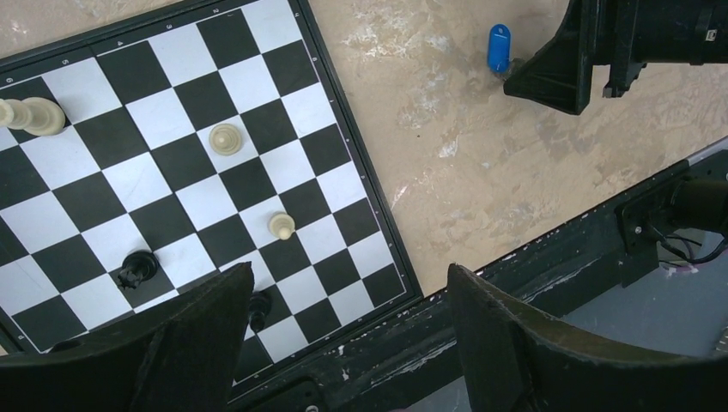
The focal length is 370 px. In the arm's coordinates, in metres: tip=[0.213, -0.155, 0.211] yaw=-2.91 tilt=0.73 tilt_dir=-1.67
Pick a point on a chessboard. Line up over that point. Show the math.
Chessboard: at (119, 186)
Where the gripper would land: (299, 204)
Error right in the image ~ -0.135 m
Error up in the image ~ 0.020 m
Image right, in the arm's axes = (cos(yaw), sin(yaw)) = (cos(-2.91), sin(-2.91)) = (-0.973, -0.230)
Image up, in the arm's axes = (-sin(yaw), cos(yaw)) = (0.230, -0.973)
Move = error right * image right + error up * image up = -0.135 * (-0.973, -0.230) + 0.020 * (0.230, -0.973) = (0.136, 0.012) m
Target = tip + move = (0.213, -0.155) + (0.136, 0.012) = (0.349, -0.143) m
Distance to move = sqrt(0.136**2 + 0.012**2) = 0.137 m
Lined up to begin with (within 0.02 m)? 0.137 >= 0.02, so no
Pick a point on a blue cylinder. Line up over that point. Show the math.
Blue cylinder: at (499, 40)
Where the gripper would land: (299, 204)
Error right in the image ~ 0.198 m
Error up in the image ~ 0.154 m
Image right, in the arm's axes = (cos(yaw), sin(yaw)) = (cos(-2.91), sin(-2.91)) = (-0.973, -0.230)
Image up, in the arm's axes = (-sin(yaw), cos(yaw)) = (0.230, -0.973)
Move = error right * image right + error up * image up = 0.198 * (-0.973, -0.230) + 0.154 * (0.230, -0.973) = (-0.157, -0.195) m
Target = tip + move = (0.213, -0.155) + (-0.157, -0.195) = (0.056, -0.350) m
Distance to move = sqrt((-0.157)**2 + (-0.195)**2) = 0.250 m
Lined up to begin with (within 0.02 m)? 0.250 >= 0.02, so no
